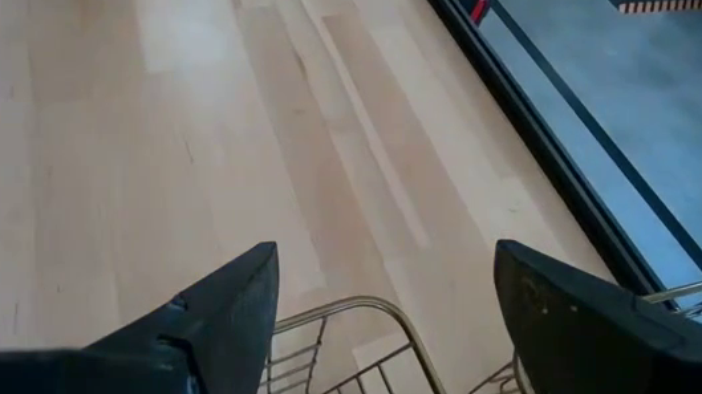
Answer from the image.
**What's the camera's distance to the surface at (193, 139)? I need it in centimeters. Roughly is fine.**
36 cm

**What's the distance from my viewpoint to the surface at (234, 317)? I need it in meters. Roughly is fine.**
0.08 m

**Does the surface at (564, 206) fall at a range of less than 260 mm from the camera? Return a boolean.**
false

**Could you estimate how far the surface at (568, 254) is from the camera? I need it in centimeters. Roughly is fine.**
38 cm

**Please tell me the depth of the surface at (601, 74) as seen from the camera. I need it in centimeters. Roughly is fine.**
201 cm

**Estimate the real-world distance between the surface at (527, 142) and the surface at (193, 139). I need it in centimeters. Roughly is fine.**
32 cm

